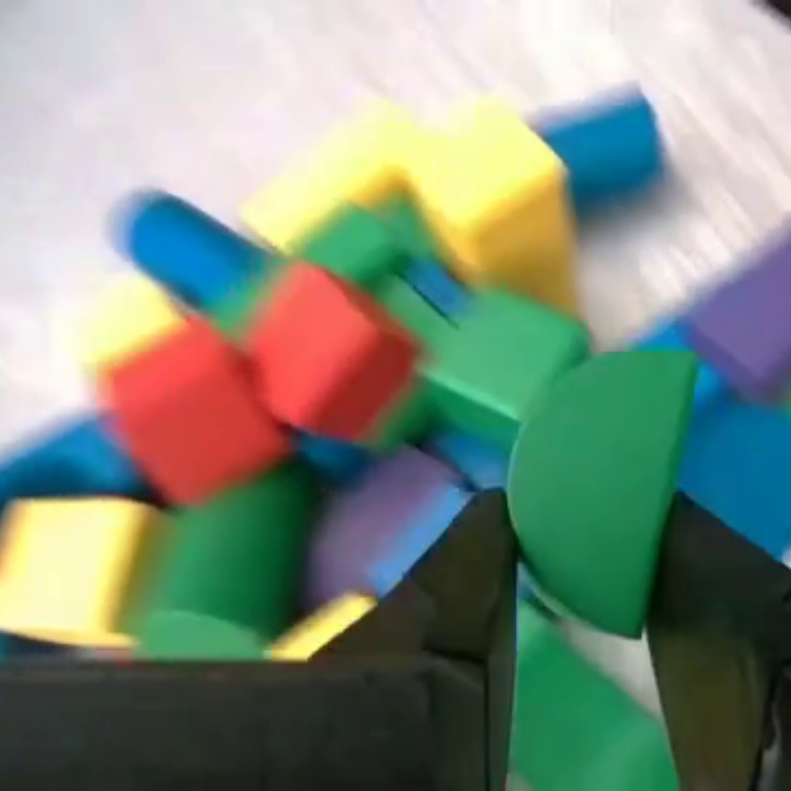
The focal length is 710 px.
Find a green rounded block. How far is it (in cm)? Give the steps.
Location: (223, 585)
Opposite edges: (165, 546), (298, 577)
Size in the image = sqrt((298 - 165)**2 + (577 - 546)**2) = 137 px
Real size ~ 3.1 cm
Distance = focal length * real size / size in the image = 710 * 3.1 / 137 = 16.1 cm
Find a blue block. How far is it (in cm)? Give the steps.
Location: (187, 251)
Opposite edges: (161, 282), (206, 214)
Size in the image = sqrt((206 - 161)**2 + (282 - 214)**2) = 82 px
Real size ~ 2.7 cm
Distance = focal length * real size / size in the image = 710 * 2.7 / 82 = 23.4 cm
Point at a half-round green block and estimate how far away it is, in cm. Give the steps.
Location: (594, 471)
Opposite edges: (563, 608), (619, 353)
Size in the image = sqrt((619 - 563)**2 + (608 - 353)**2) = 261 px
Real size ~ 3.6 cm
Distance = focal length * real size / size in the image = 710 * 3.6 / 261 = 9.8 cm
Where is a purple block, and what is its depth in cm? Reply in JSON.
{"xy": [763, 326], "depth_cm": 17.4}
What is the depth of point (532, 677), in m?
0.151
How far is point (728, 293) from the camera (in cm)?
17.9
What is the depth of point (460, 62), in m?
0.283
